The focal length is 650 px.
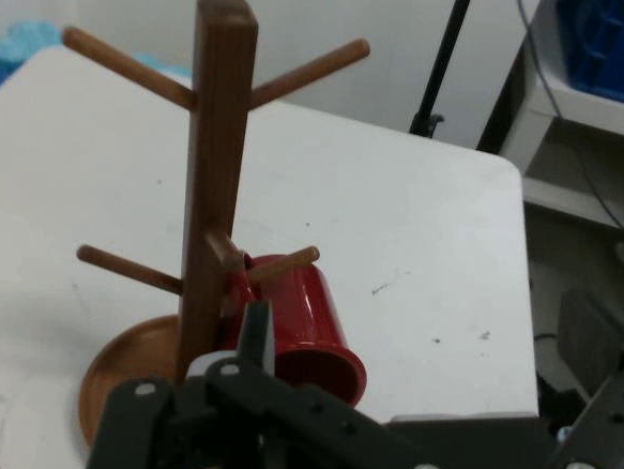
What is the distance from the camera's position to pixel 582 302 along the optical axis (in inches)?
6.77

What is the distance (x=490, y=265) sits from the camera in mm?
640

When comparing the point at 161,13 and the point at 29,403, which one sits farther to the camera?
the point at 161,13

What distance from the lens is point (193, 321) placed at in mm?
383

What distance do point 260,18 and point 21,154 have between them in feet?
1.939

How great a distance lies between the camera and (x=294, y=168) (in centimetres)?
69.2

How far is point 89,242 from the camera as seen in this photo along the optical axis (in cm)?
57.2

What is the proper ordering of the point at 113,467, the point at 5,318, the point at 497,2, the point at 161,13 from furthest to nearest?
the point at 161,13 → the point at 497,2 → the point at 5,318 → the point at 113,467

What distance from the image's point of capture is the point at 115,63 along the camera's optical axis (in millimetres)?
268

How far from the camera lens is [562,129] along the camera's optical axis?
148.5cm

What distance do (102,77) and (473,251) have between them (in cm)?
45.8

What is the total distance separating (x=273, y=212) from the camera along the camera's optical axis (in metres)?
0.638

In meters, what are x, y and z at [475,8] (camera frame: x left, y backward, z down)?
(-0.259, -1.041, -0.360)

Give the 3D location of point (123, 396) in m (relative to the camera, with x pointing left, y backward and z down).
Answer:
(0.037, -0.127, 0.032)

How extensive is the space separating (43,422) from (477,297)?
38.1 cm

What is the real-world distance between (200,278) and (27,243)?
27.2 centimetres

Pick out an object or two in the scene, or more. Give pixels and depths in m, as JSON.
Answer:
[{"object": "red mug", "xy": [302, 330], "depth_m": 0.383}, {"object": "mug tree", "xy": [217, 175], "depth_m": 0.310}]

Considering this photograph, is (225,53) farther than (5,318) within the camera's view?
No
